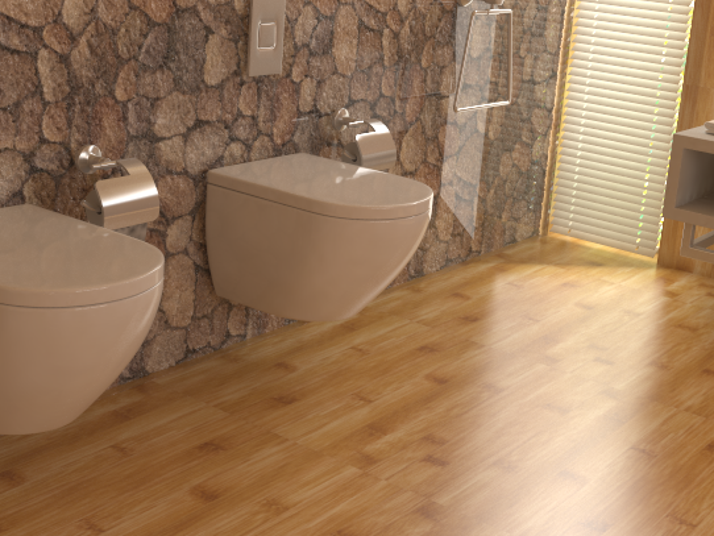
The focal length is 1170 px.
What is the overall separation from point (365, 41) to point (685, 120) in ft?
4.45

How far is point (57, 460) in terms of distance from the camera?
2491mm

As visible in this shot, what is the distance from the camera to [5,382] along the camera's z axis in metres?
2.06

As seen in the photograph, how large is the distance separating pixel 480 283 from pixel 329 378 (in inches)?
38.4

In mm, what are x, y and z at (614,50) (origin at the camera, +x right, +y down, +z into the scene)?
(925, -780, 4127)

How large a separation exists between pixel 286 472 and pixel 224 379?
1.61ft

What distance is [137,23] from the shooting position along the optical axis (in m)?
2.58

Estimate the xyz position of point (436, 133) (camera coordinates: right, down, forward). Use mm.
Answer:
(251, -422, 3647)

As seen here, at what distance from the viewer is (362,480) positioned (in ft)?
8.19

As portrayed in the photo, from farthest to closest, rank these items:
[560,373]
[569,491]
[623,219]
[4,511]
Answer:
[623,219] > [560,373] > [569,491] > [4,511]

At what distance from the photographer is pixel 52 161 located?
8.18ft

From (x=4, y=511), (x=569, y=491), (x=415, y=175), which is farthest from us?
(x=415, y=175)

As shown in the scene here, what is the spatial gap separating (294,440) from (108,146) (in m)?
0.77

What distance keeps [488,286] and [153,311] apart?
71.7 inches

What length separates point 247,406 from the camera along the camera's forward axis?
2.80 m

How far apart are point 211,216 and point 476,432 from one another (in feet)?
2.71

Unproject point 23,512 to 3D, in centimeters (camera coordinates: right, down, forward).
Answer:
(-63, 46, 228)

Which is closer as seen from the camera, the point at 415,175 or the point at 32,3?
the point at 32,3

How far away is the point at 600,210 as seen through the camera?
427cm

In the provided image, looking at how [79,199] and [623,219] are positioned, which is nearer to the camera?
[79,199]

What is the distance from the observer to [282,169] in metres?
2.93

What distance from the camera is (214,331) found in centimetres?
304

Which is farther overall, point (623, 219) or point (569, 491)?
point (623, 219)
